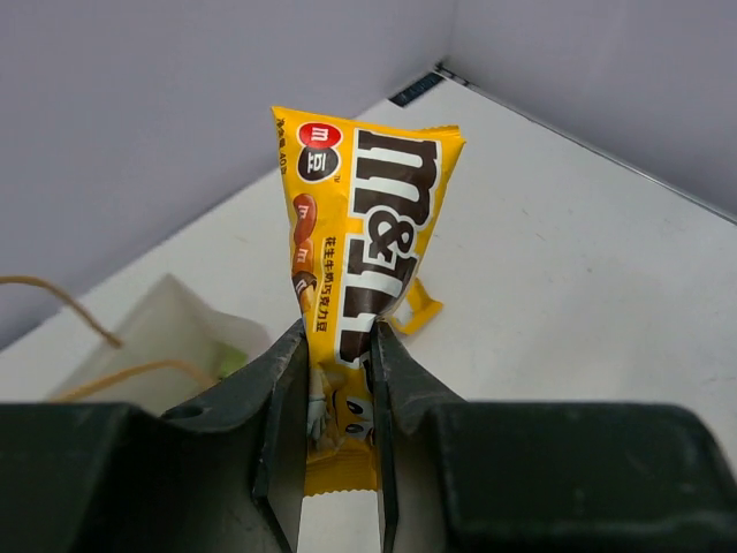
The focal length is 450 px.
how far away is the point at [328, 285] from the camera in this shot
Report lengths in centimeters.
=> 12.9cm.
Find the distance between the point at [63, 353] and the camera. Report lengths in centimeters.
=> 48.1cm.
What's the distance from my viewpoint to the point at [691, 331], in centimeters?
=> 48.5cm.
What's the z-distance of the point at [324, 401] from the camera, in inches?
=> 5.0in.
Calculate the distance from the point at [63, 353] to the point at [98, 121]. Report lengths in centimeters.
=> 24.6cm.
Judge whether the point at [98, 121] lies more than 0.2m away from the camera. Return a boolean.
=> True
